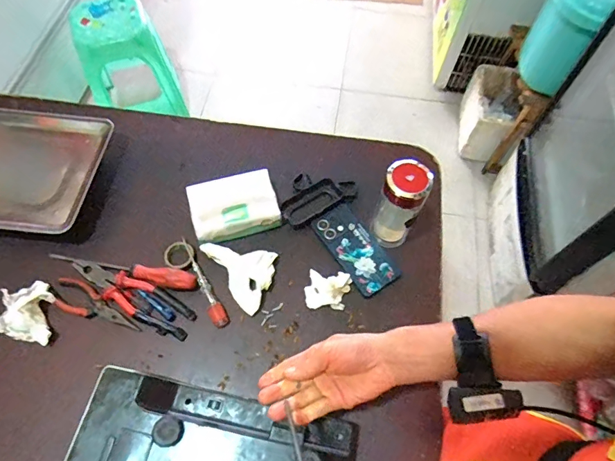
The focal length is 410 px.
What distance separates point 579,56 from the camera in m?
1.38

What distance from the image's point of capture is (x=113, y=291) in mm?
639

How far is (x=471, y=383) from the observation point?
0.43m

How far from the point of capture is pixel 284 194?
2.375ft

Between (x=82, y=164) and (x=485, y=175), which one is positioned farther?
(x=485, y=175)

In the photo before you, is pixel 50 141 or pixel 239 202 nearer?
pixel 239 202

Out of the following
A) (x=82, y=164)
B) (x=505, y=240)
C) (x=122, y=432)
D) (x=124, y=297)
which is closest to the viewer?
(x=122, y=432)

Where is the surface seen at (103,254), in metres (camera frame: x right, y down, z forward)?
(-0.337, 0.040, 0.682)

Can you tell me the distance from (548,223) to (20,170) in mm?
1378

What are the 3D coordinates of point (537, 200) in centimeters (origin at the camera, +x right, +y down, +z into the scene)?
(73.1, -9.6, 131.3)

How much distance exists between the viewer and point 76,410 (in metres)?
0.60

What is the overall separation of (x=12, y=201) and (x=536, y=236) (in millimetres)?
1340

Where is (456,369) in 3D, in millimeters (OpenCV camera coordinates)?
(157, 147, 437)

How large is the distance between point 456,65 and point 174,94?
3.791 feet

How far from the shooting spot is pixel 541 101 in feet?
4.57

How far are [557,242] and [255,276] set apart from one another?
3.435ft

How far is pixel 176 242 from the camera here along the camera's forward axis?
0.68 metres

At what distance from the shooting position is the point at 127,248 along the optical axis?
68.8 cm

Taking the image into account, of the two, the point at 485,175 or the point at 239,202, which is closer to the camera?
the point at 239,202

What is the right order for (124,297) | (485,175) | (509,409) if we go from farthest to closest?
(485,175)
(124,297)
(509,409)

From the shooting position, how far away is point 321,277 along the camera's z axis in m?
0.66

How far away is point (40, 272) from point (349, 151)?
0.58 metres

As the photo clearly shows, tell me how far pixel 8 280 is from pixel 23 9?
1.84 m
